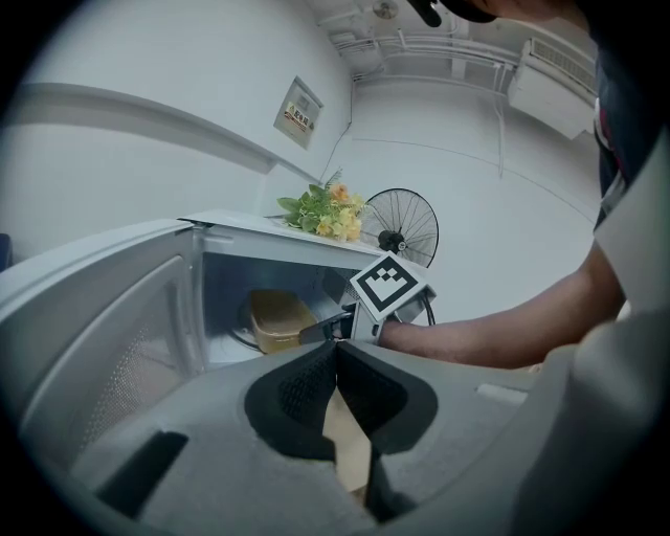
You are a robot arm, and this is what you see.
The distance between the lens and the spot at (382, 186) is 152.9 centimeters.
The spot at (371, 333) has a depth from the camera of 15.4 centimeters.
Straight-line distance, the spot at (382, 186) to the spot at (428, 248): 85.1 centimeters.
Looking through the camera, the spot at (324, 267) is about 48.0 centimeters away.
